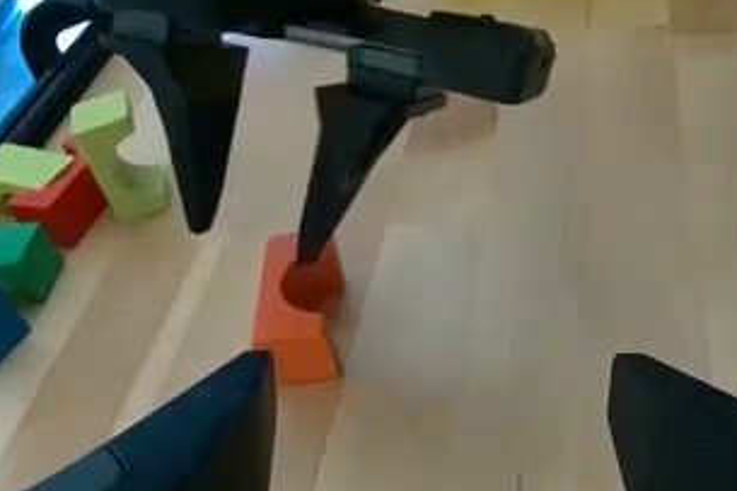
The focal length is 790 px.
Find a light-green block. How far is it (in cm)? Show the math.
Pixel: (134, 182)
Edge pixels: (91, 100), (149, 217)
Apparent span = √((149 − 91)² + (217 − 100)²) = 131 px
Actual span ≈ 6.7 cm
Distance = focal length × actual span ÷ apparent span = 790 × 6.7 ÷ 131 = 40.4 cm
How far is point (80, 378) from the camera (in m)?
0.351
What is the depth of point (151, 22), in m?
0.262
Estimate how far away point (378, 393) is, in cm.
31.3
